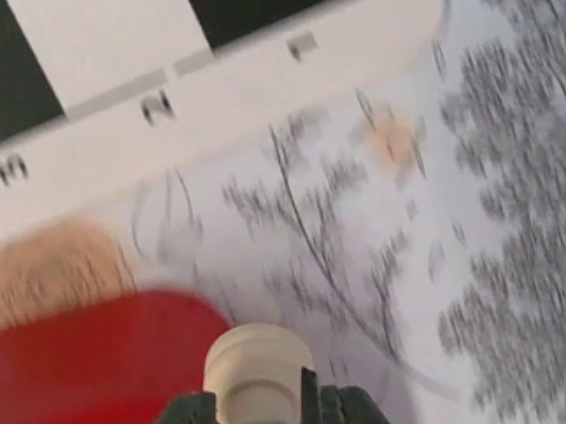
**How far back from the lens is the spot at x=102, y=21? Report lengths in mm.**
Close to 168 mm.

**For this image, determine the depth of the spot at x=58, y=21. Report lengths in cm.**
16.7 cm.

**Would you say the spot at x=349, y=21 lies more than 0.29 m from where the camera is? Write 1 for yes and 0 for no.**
0

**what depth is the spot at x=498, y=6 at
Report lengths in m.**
0.178 m from the camera.

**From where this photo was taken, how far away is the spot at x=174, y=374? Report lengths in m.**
Depth: 0.155 m.

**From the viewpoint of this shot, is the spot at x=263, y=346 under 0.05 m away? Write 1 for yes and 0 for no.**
0

